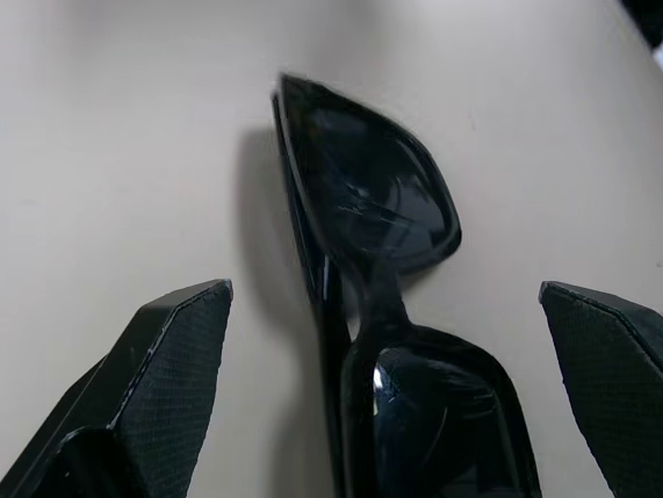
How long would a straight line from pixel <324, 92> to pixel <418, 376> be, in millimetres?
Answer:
83 mm
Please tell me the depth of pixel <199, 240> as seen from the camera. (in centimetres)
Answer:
13.2 cm
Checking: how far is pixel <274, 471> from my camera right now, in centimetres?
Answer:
10.7 cm
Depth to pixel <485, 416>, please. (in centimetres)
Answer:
9.6 cm
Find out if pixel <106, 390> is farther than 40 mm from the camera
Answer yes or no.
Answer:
Yes
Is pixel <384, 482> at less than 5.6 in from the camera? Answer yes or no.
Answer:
Yes
